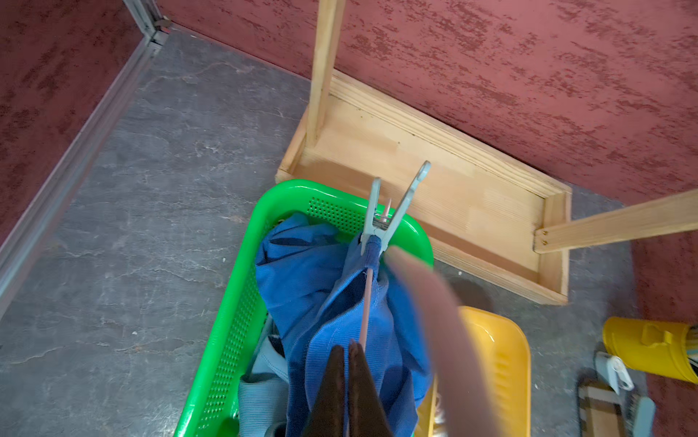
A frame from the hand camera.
How far is point [119, 135] from me, looking through this camera?

40.6 cm

Need depth of point [344, 166] from the camera.

47.5 cm

distance camera point [188, 143]

42.7 cm

What's the as-the-crow-flies distance from point [188, 143] to point [509, 209]?

65.0 cm

Camera-to-point [103, 332] range?

33.8 cm

Could you tell me how far apart point [207, 262] and point [344, 166] really are?

28.1 cm

Depth reading at point [207, 262]?

38.8 cm

